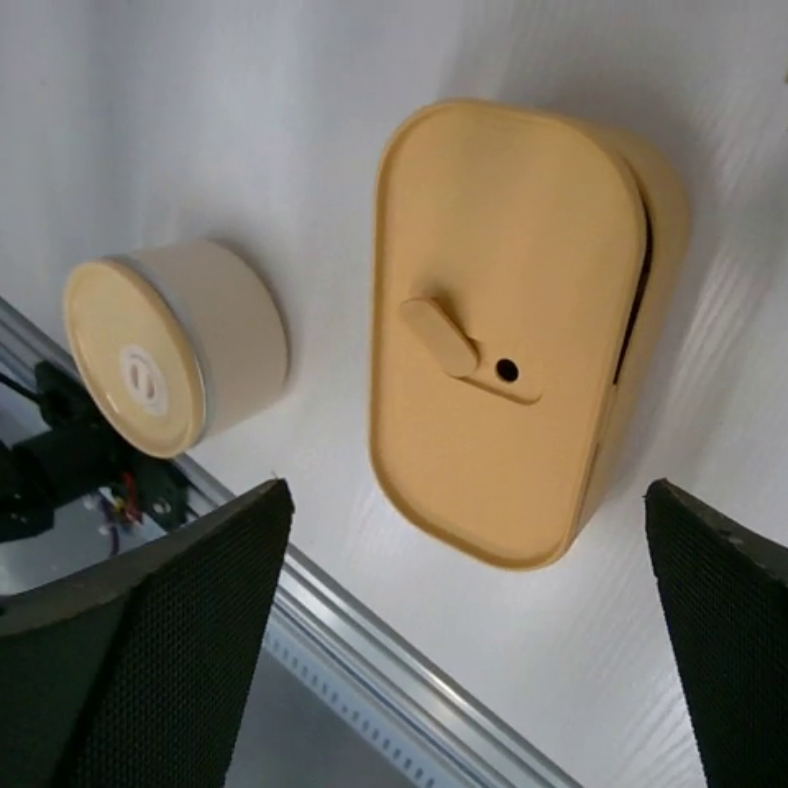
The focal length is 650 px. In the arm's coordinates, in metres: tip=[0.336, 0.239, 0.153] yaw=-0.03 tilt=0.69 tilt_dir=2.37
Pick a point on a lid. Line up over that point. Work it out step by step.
Lid: at (132, 352)
Where the gripper would land: (606, 364)
Error right in the image ~ -0.267 m
Error up in the image ~ -0.046 m
Image right, in the arm's axes = (cos(yaw), sin(yaw)) = (cos(-0.03), sin(-0.03)) = (1.000, -0.030)
Image up, in the arm's axes = (-sin(yaw), cos(yaw)) = (0.030, 1.000)
Move = error right * image right + error up * image up = -0.267 * (1.000, -0.030) + (-0.046) * (0.030, 1.000) = (-0.268, -0.038) m
New position = tip + move = (0.336, 0.239) + (-0.268, -0.038) = (0.068, 0.201) m
Length of the move = sqrt((-0.268)**2 + (-0.038)**2) = 0.271 m
Lined up to begin with (within 0.02 m)? 0.271 >= 0.02, so no
